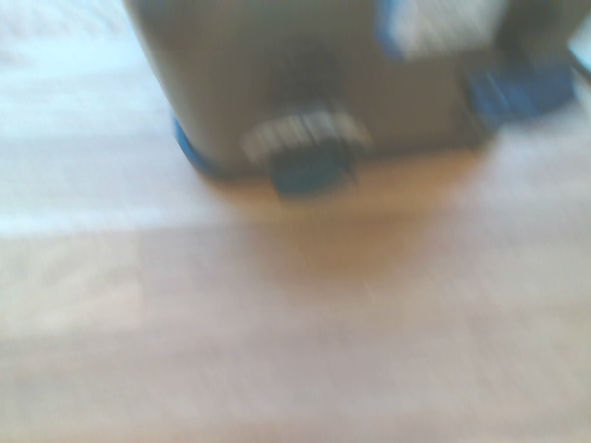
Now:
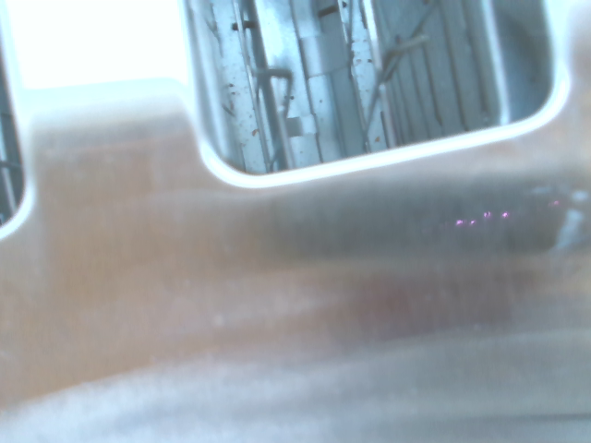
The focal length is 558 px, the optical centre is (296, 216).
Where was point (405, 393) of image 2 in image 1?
out of view
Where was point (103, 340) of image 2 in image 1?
out of view
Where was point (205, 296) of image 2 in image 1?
out of view
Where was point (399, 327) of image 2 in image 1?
out of view
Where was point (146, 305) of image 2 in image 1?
out of view
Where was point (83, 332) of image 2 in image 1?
out of view
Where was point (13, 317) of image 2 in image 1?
out of view
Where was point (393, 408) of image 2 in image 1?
out of view
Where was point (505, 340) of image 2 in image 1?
out of view
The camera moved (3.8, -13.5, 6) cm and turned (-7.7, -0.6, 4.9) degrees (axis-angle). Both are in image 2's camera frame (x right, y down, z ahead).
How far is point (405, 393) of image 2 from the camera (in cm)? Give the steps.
In image 1: out of view, so can't triangulate
Depth by eye ≈ 6.1 cm
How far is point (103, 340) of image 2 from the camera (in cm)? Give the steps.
In image 1: out of view, so can't triangulate
Depth by eye ≈ 6.0 cm
